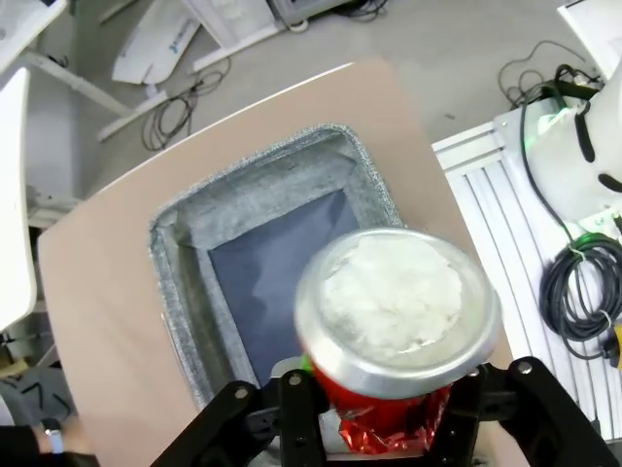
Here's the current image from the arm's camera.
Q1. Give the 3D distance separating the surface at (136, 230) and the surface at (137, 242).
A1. 0.6 inches

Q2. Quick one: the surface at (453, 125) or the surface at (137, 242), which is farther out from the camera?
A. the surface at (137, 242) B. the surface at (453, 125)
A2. B

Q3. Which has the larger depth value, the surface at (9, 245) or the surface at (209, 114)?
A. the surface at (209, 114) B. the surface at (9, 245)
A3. A

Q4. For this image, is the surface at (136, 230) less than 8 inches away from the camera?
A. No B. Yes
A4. A

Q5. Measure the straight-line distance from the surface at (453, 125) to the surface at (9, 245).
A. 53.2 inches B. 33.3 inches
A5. A

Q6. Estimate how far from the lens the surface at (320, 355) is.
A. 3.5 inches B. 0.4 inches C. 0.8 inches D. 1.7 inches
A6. A

